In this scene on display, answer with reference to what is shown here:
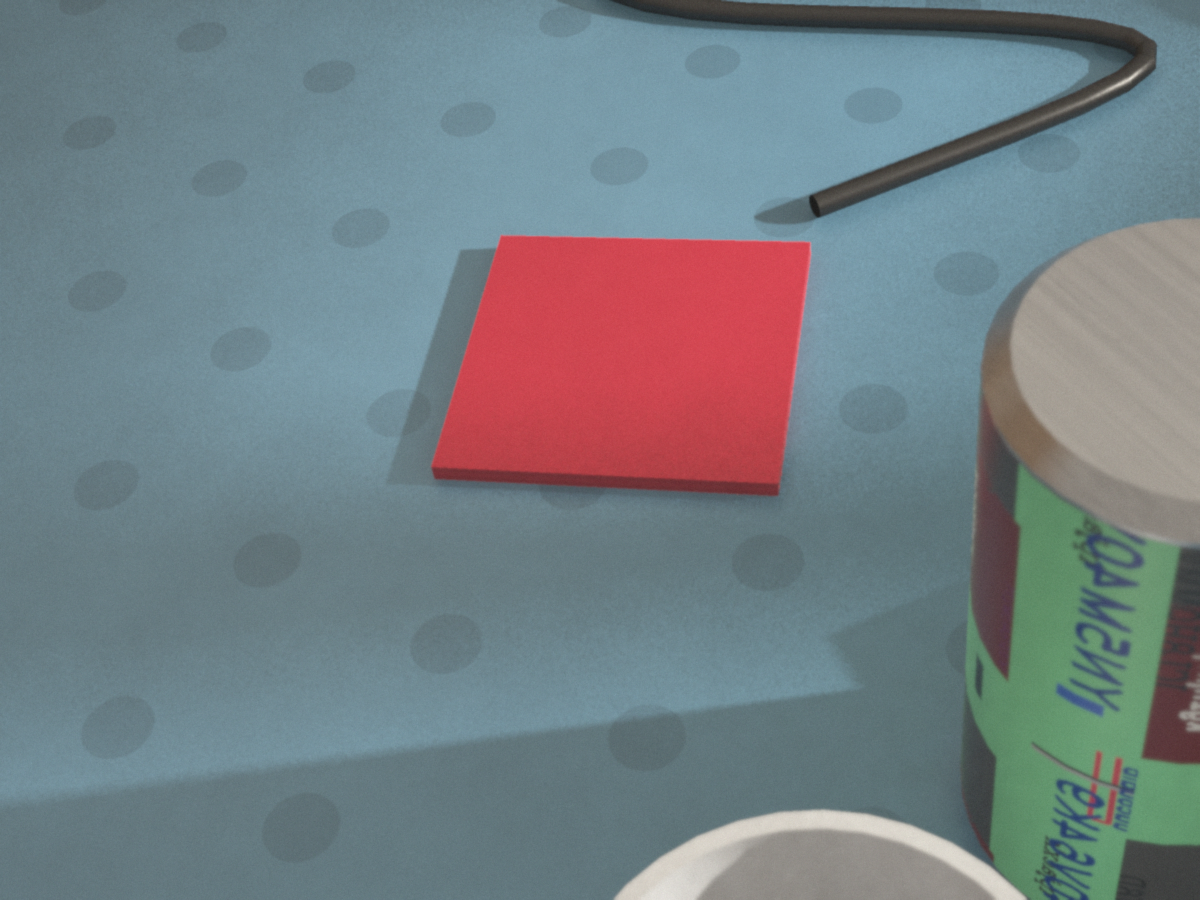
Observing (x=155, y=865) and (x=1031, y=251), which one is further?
(x=1031, y=251)

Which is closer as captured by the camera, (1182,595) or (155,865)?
(1182,595)

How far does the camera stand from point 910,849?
0.851ft

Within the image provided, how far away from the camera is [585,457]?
1.381 feet

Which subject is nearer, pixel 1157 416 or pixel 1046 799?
pixel 1157 416

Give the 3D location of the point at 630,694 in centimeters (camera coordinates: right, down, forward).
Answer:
(0.6, 5.1, 38.1)

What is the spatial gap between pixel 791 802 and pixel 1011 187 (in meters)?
0.192

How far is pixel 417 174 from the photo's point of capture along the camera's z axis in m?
0.506

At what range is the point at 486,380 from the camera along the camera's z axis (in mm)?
442

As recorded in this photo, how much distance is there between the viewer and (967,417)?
0.421m

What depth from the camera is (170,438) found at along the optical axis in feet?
1.470

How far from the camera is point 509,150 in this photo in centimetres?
50.8

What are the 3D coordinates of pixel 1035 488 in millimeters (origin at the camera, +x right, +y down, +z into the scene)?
(62, 5, 257)

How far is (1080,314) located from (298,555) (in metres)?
0.209

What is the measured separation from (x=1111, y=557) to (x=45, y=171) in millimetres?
373

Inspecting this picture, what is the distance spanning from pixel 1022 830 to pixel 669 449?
0.134 meters

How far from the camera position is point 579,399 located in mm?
434
